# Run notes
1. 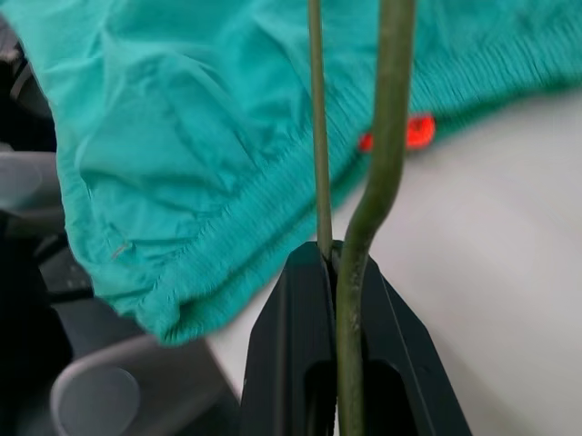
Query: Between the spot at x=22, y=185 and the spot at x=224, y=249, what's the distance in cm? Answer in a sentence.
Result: The direct distance between the spot at x=22, y=185 and the spot at x=224, y=249 works out to 36.6 centimeters.
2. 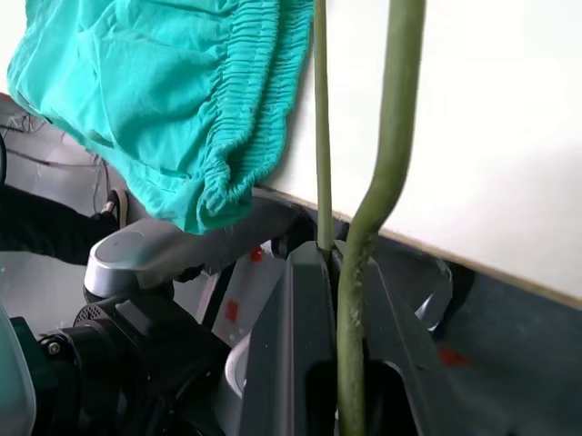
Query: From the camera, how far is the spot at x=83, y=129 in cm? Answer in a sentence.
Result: Looking through the camera, the spot at x=83, y=129 is about 24.2 centimeters away.
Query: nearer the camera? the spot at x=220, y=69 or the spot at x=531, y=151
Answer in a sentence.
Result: From the camera's viewpoint, the closer of the spot at x=220, y=69 and the spot at x=531, y=151 is the spot at x=531, y=151.
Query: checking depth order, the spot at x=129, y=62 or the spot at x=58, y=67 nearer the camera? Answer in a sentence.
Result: Comparing the spot at x=129, y=62 with the spot at x=58, y=67, the nearer to the camera is the spot at x=129, y=62.
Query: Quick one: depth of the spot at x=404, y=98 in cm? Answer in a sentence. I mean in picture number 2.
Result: The range from the camera to the spot at x=404, y=98 is 5.3 centimeters.
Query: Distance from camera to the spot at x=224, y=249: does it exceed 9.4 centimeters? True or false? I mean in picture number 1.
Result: True
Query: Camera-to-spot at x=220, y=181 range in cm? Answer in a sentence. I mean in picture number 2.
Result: The camera depth at the spot at x=220, y=181 is 17.3 centimeters.
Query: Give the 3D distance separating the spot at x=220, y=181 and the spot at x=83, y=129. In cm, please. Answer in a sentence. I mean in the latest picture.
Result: The straight-line distance between the spot at x=220, y=181 and the spot at x=83, y=129 is 13.4 centimeters.
